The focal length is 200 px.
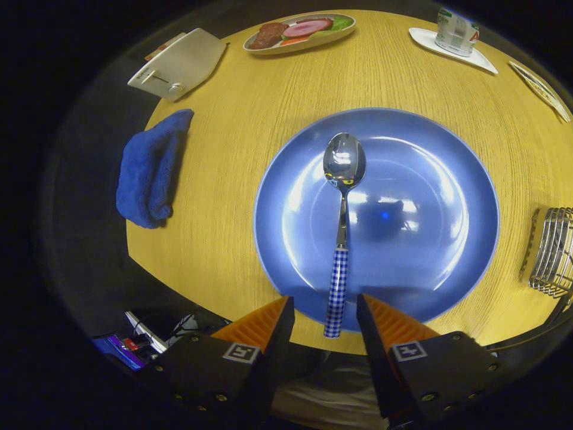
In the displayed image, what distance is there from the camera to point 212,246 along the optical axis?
9.35 inches

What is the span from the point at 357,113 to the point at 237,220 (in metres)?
0.174

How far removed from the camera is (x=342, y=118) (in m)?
0.142

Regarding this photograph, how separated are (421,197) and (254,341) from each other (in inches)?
6.66

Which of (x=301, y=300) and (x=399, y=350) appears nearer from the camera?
(x=399, y=350)

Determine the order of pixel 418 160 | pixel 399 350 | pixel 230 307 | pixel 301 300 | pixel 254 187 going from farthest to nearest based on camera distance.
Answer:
pixel 230 307 → pixel 254 187 → pixel 301 300 → pixel 418 160 → pixel 399 350

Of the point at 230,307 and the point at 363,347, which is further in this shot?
the point at 230,307

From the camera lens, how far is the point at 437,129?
10.7 centimetres

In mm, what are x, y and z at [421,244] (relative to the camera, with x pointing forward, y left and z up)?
(135, -113, -28)

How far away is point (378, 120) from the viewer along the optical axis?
135 mm

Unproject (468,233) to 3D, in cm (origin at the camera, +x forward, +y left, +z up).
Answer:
(11.0, -14.9, -1.6)

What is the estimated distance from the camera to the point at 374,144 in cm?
14.8

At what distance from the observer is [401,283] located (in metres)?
0.139

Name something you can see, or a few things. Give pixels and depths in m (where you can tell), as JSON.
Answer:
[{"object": "spoon", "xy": [342, 215], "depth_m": 0.158}, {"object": "folded blue cloth", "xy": [150, 169]}, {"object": "small dish", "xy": [541, 90]}, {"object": "carton", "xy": [456, 37]}, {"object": "blue plate", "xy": [418, 239], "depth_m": 0.136}, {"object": "wire cutlery holder", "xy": [564, 251]}]

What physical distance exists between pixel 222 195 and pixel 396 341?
23.0 cm

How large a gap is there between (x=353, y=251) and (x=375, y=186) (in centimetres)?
6.8

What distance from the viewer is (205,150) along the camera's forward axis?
0.246 m

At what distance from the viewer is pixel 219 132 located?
0.236 m
